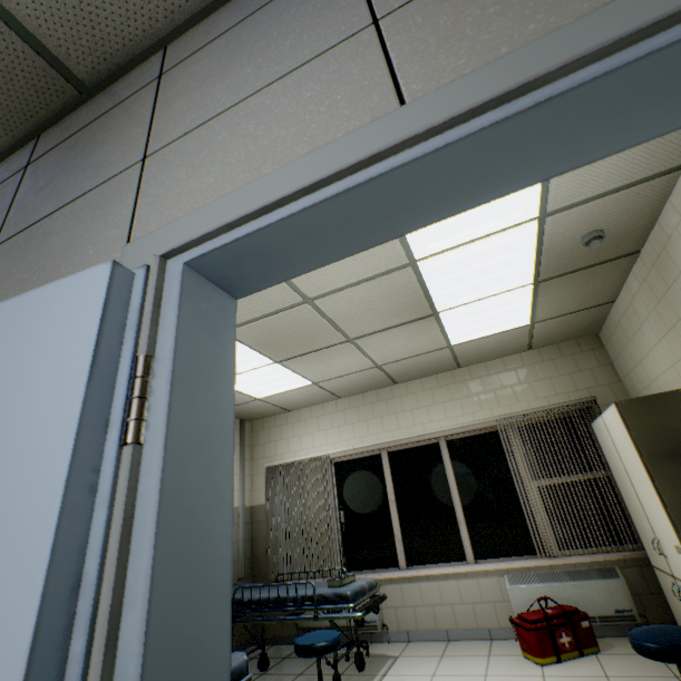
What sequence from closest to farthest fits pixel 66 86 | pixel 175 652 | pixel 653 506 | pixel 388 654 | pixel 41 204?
pixel 175 652
pixel 41 204
pixel 66 86
pixel 653 506
pixel 388 654

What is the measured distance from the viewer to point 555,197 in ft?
8.17

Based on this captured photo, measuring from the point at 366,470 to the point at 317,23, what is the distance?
18.2 feet

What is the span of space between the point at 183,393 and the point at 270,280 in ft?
1.24

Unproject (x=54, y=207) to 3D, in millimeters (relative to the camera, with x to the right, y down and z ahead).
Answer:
(-1066, -494, 1343)

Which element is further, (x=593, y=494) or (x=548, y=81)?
(x=593, y=494)

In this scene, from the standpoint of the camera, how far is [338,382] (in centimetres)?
538

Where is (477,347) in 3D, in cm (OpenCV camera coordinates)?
(185, 9, 478)

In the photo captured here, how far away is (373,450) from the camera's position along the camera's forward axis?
5.72m

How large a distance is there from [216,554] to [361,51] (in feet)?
3.96

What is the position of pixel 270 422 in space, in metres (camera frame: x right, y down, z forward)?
(-1.28, 1.51, 6.56)

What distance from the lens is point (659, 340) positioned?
3364 millimetres

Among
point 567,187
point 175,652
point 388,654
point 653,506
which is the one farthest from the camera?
point 388,654

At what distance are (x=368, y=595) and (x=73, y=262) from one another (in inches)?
163

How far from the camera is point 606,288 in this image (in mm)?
3740

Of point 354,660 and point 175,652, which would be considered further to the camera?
point 354,660

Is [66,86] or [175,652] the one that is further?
[66,86]

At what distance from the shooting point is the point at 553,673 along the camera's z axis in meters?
3.19

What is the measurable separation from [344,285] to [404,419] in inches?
122

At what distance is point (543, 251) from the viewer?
3033 mm

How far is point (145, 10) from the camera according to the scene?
4.51 ft

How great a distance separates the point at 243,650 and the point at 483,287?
5.85m

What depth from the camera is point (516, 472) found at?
4.57 meters
